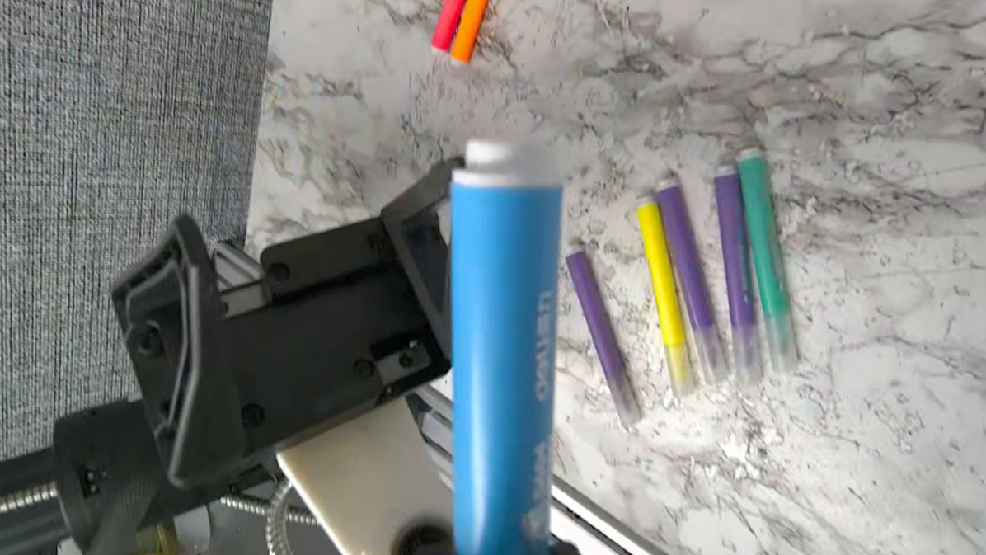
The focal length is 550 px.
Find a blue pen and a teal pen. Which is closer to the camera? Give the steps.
Blue pen: pixel (506, 193), depth ≈ 6.7 cm
Teal pen: pixel (753, 159), depth ≈ 34.6 cm
Compare the depths: 6.7 < 34.6
Closer to the camera: blue pen
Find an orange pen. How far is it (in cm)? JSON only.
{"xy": [462, 52], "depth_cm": 47.6}
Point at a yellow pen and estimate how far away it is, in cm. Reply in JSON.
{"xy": [649, 214], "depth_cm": 38.9}
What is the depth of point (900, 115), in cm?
31.1
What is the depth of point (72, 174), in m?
0.61
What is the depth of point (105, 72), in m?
0.61
